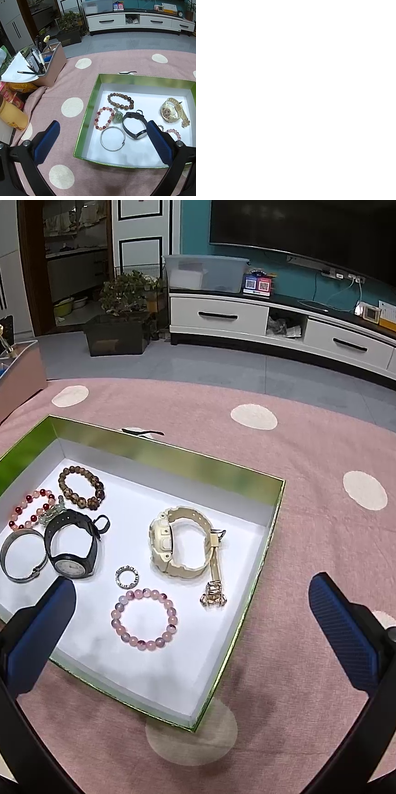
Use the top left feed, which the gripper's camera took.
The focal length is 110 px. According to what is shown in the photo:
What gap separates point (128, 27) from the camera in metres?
1.386

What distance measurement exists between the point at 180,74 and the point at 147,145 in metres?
0.291

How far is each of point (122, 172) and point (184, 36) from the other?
7.727 ft

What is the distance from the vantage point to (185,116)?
8.16 inches

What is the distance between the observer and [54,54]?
36.3 cm

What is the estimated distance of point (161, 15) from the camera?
106.7 cm

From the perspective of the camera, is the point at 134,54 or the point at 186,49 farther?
the point at 186,49

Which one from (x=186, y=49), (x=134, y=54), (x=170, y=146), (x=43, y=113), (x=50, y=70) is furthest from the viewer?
(x=186, y=49)

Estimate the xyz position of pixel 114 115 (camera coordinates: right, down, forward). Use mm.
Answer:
(40, 45, 260)

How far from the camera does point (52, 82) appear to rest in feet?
1.243

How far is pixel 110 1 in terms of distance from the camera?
1.066 m

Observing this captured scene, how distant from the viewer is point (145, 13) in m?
1.127

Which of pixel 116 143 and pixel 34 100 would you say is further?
pixel 34 100

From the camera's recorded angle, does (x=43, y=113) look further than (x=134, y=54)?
No

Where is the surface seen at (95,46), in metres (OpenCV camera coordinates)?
(-0.044, -0.713, 1.359)

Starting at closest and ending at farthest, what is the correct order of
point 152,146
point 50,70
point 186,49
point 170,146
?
point 170,146 < point 152,146 < point 50,70 < point 186,49

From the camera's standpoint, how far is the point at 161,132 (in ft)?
0.268

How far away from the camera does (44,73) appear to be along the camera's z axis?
0.356m

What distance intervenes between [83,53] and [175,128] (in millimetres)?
1339

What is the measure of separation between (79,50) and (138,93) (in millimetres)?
1317

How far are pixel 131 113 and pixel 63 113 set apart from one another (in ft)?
0.641

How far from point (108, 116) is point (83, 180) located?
17.7 centimetres

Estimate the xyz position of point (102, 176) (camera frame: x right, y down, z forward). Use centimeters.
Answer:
(0.7, 17.9, 19.1)
